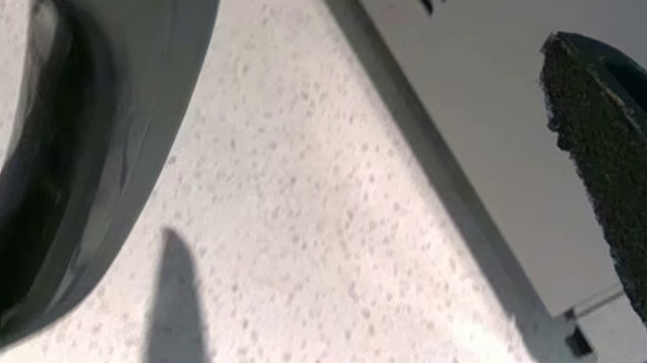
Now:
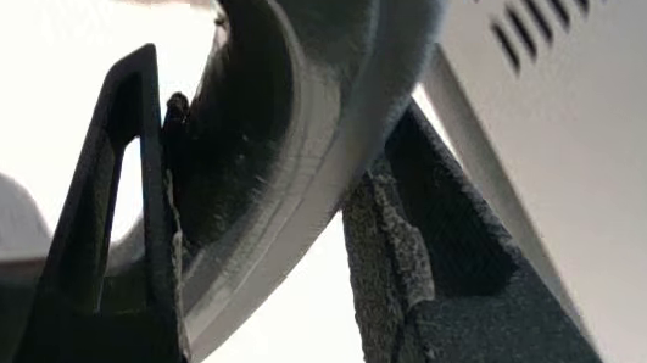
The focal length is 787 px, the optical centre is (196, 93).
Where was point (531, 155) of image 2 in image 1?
[451, 94]
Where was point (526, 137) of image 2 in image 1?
[445, 76]
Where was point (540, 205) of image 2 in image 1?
[464, 142]
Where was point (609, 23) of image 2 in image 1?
out of view
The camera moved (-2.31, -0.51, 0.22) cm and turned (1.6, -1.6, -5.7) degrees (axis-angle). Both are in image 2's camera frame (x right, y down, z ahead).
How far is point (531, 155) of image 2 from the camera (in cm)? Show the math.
In image 1: (451, 94)
Lens distortion: small
With the camera's turn undone = (451, 94) rotated by (-1.6, 1.6, 5.7) degrees = (473, 143)
Shift in x = 473 − 531 = -58 px
Pixels from centre = 473 − 196 = 277 px
Depth = (focal length × move right − pixels from centre × move ahead) / shift = (787 × (-2.31) − 277 × 0.22) / (-58) = (-1817.97 − 60.94) / (-58) = -1878.91 / (-58) = 32.4 cm
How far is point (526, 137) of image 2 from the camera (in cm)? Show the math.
In image 1: (445, 76)
Lens distortion: small
With the camera's turn undone = (445, 76) rotated by (-1.6, 1.6, 5.7) degrees = (469, 124)
Shift in x = 469 − 526 = -57 px
Pixels from centre = 469 − 196 = 273 px
Depth = (focal length × move right − pixels from centre × move ahead) / shift = (787 × (-2.31) − 273 × 0.22) / (-57) = (-1817.97 − 60.06) / (-57) = -1878.03 / (-57) = 32.9 cm
